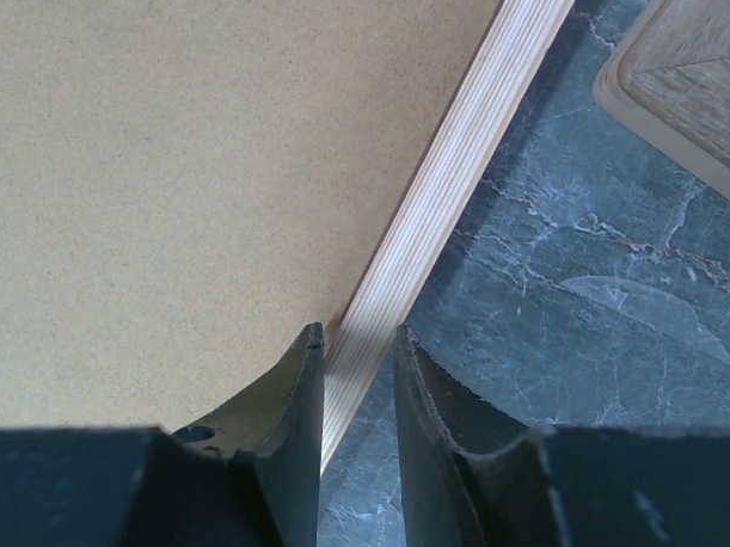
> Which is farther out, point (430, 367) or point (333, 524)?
point (333, 524)
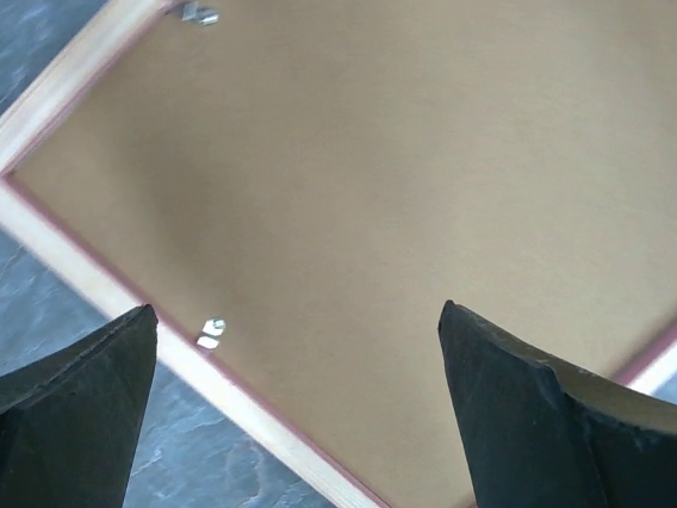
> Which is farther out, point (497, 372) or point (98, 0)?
point (98, 0)
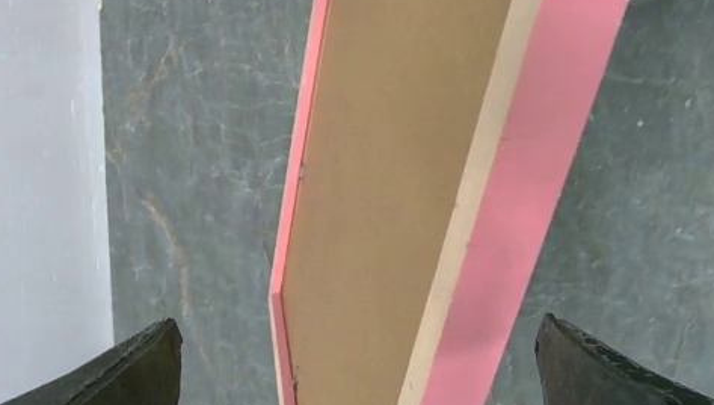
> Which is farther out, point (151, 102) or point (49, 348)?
point (49, 348)
